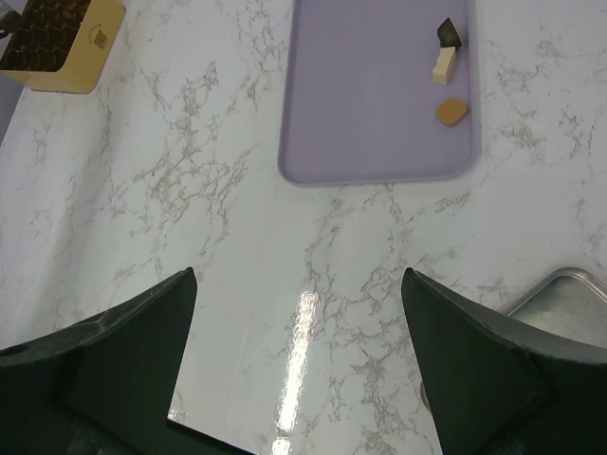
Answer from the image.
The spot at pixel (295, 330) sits 0.405m from the camera.
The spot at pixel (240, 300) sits 0.436m from the camera.
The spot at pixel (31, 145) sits 0.652m from the camera.
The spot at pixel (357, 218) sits 0.413m from the camera.
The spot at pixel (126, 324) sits 0.092m from the camera.
